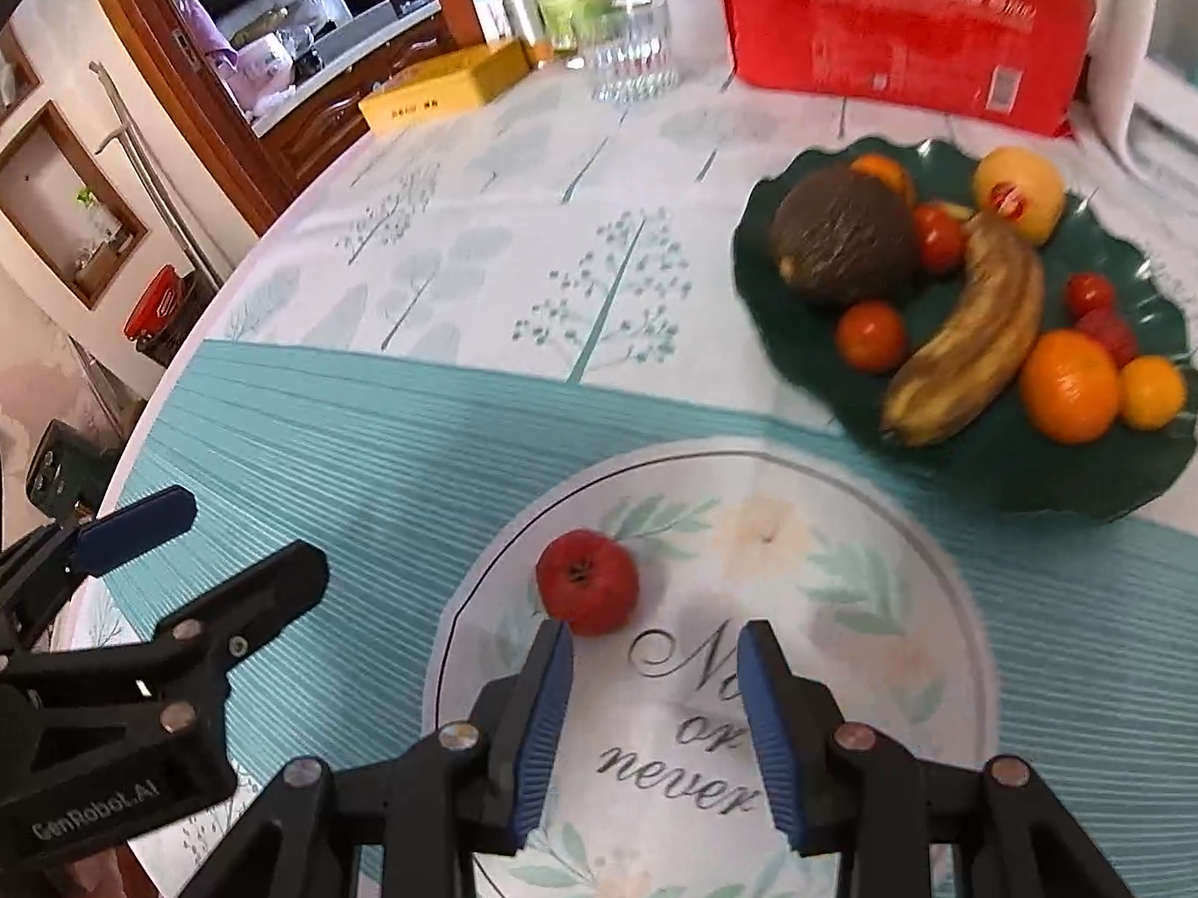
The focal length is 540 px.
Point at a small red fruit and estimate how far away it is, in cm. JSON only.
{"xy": [588, 582], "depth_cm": 16.1}
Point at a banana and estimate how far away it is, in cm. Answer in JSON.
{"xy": [972, 339], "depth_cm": 15.9}
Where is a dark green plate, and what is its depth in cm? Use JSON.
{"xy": [985, 462], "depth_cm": 16.9}
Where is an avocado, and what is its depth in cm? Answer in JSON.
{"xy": [840, 244], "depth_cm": 17.4}
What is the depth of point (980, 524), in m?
0.172
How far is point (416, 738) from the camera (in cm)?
17.3
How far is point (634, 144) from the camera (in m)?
0.317
